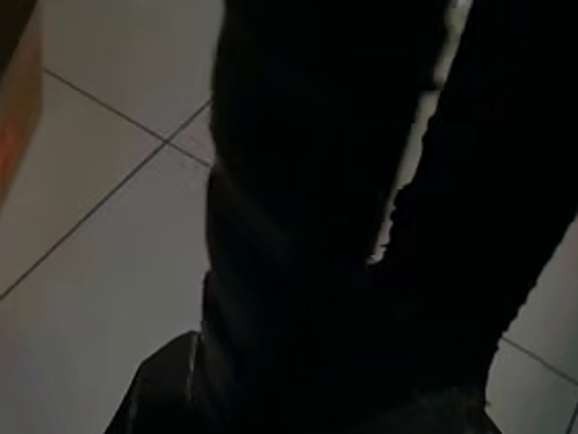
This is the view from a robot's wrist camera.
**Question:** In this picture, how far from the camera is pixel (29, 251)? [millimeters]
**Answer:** Approximately 876 millimeters.

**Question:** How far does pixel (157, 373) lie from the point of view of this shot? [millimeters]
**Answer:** Approximately 84 millimeters.

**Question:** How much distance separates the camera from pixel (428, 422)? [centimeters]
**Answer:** Approximately 6.6 centimeters.

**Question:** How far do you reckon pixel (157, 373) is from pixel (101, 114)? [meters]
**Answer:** Approximately 0.970 meters.

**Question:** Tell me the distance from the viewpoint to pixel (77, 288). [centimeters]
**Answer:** Approximately 86.4 centimeters.

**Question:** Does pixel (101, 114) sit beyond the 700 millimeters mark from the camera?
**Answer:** Yes.

